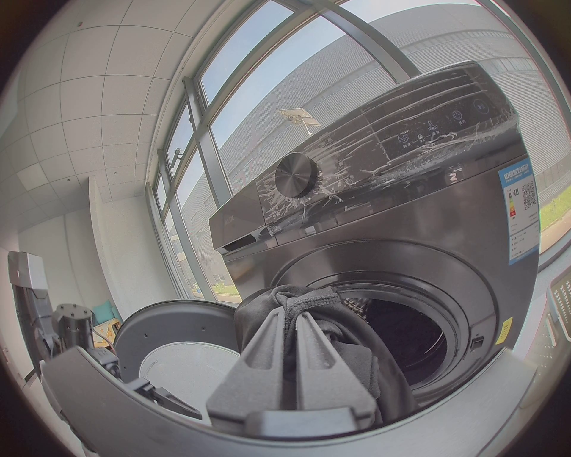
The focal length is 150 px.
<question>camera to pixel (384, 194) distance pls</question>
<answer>145 mm</answer>
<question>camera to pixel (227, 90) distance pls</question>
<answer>1032 mm</answer>
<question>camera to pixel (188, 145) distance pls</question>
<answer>1562 mm</answer>
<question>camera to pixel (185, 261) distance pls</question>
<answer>2526 mm</answer>
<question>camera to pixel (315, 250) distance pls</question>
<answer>219 mm</answer>
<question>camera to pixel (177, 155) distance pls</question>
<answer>1691 mm</answer>
